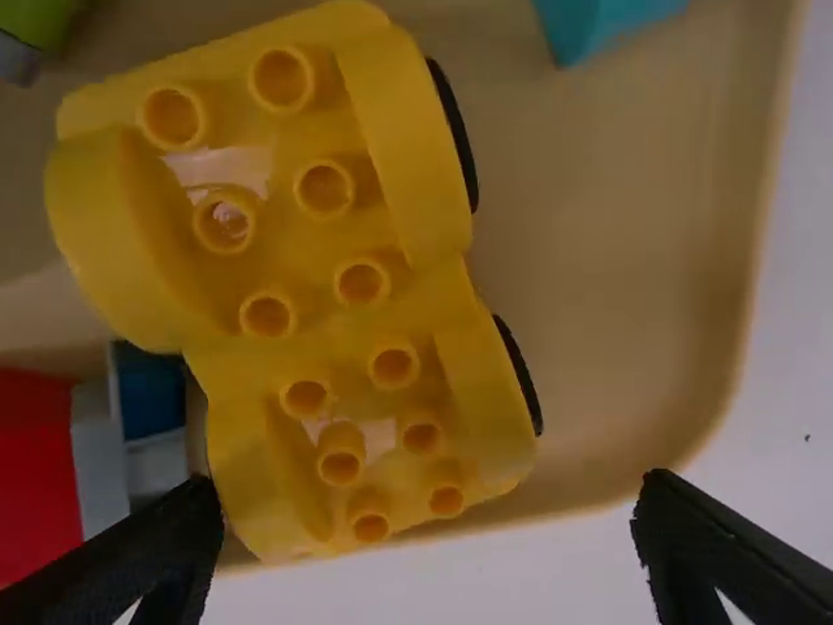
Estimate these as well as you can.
(1) Sideways and up-down adjustment to point the claw at the red block seen at (35,470) in inches? Tell me briefly.
Solution: Just 2.9 inches left and 0.2 inches up.
(2) Break down the path from the hand to the teal block seen at (599,22) into its three gripper-frame parts. (in inches) Tell me briefly.
Solution: Approximately 1.1 inches right, 3.1 inches up and 1.0 inches forward.
